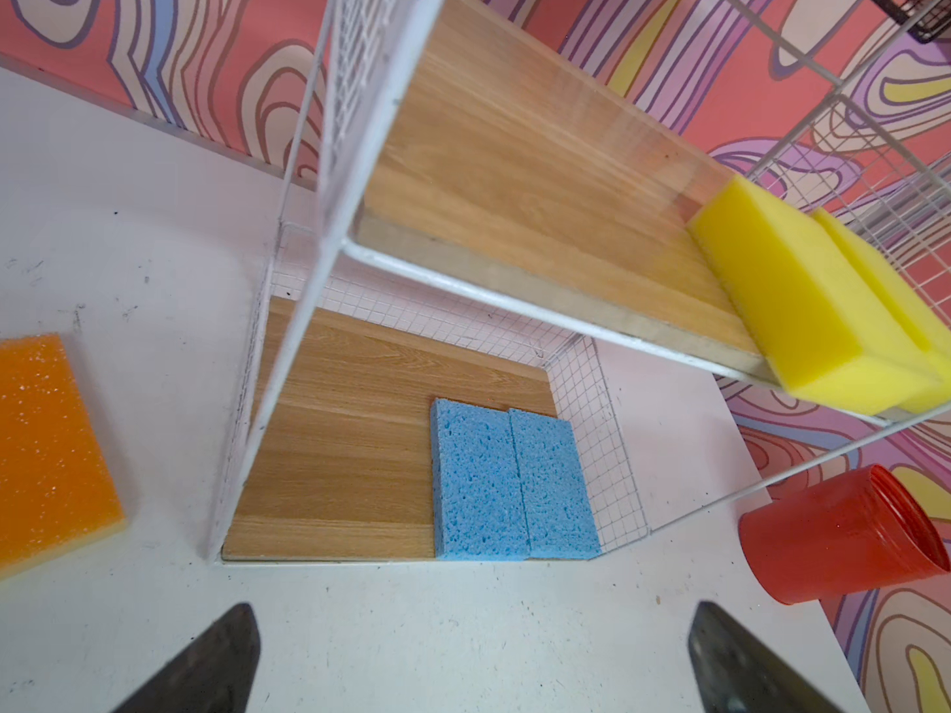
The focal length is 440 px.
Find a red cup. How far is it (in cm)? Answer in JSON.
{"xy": [845, 536], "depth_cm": 45.4}
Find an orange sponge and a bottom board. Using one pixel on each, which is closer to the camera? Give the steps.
Orange sponge: pixel (8, 493), depth ≈ 21.2 cm
Bottom board: pixel (340, 481), depth ≈ 30.5 cm
Compare the depths: 21.2 < 30.5
Closer to the camera: orange sponge
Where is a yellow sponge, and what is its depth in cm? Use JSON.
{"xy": [845, 359], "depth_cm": 14.1}
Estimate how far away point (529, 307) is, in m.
0.12
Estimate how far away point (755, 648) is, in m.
0.08
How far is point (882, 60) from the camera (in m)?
0.48
